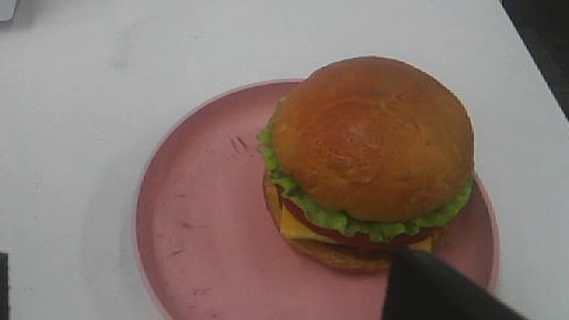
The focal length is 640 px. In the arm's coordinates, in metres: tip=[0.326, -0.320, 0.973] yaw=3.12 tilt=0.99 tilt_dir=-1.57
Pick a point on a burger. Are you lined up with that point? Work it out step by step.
Burger: at (370, 161)
Where the gripper would land if lowered straight down: below the image
Gap right in the image ≈ 0.086 m
Gap up in the image ≈ 0.127 m
Image right, in the arm's axes = (cos(yaw), sin(yaw)) = (cos(3.12), sin(3.12)) = (-1.000, 0.022)
Image up, in the arm's axes = (-sin(yaw), cos(yaw)) = (-0.022, -1.000)
Move = gap right × image right + gap up × image up = 0.086 × (-1.000, 0.022) + 0.127 × (-0.022, -1.000) = (-0.089, -0.125) m
New position = tip + move = (0.326, -0.320) + (-0.089, -0.125) = (0.237, -0.445) m
Length of the move = √((-0.089)² + (-0.125)²) = 0.153 m
Lined up (within 0.02 m)? 0.153 ≥ 0.02, so no
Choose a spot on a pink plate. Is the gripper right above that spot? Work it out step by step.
Pink plate: at (210, 256)
Where the gripper would land if lowered straight down: below the image
Gap right in the image ≈ 0.006 m
Gap up in the image ≈ 0.116 m
Image right, in the arm's axes = (cos(yaw), sin(yaw)) = (cos(3.12), sin(3.12)) = (-1.000, 0.022)
Image up, in the arm's axes = (-sin(yaw), cos(yaw)) = (-0.022, -1.000)
Move = gap right × image right + gap up × image up = 0.006 × (-1.000, 0.022) + 0.116 × (-0.022, -1.000) = (-0.009, -0.116) m
New position = tip + move = (0.326, -0.320) + (-0.009, -0.116) = (0.317, -0.436) m
Length of the move = √((-0.009)² + (-0.116)²) = 0.116 m
Lined up (within 0.02 m)? 0.116 ≥ 0.02, so no
